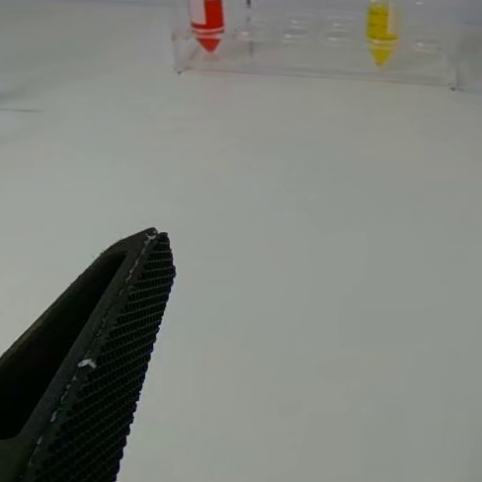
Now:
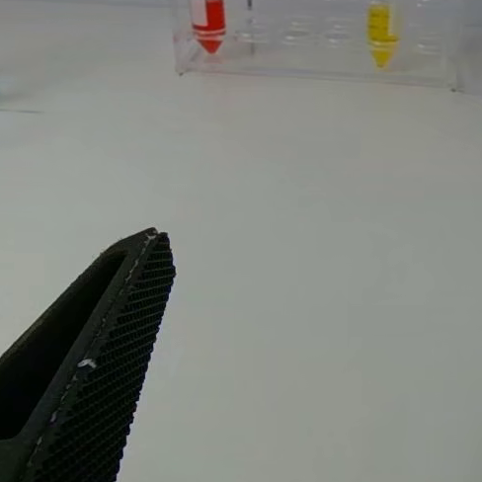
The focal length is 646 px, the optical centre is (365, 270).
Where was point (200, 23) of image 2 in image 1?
[199, 21]
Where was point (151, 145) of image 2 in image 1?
[150, 144]
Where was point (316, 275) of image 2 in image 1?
[315, 275]
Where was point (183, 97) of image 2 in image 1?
[181, 96]
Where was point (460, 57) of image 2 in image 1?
[460, 56]
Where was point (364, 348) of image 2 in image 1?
[364, 348]
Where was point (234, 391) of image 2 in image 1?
[233, 392]
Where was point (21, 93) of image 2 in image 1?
[19, 92]
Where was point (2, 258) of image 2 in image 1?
[0, 258]
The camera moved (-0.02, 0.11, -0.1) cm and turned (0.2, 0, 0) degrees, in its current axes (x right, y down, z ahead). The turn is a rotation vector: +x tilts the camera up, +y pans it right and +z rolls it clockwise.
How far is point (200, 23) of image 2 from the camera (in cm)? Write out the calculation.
In image 1: (199, 21)
Lens distortion: small
Corrected for the turn = (199, 21) rotated by (-0.2, 0, 0) degrees = (199, 24)
Disparity in x = 199 − 200 = -1 px, too small to triangulate
Depth ≈ 52.0 cm
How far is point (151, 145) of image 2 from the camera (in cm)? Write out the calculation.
In image 1: (150, 144)
Lens distortion: small
Corrected for the turn = (150, 144) rotated by (-0.2, 0, 0) degrees = (150, 146)
Disparity in x = 150 − 151 = -1 px, too small to triangulate
Depth ≈ 43.3 cm
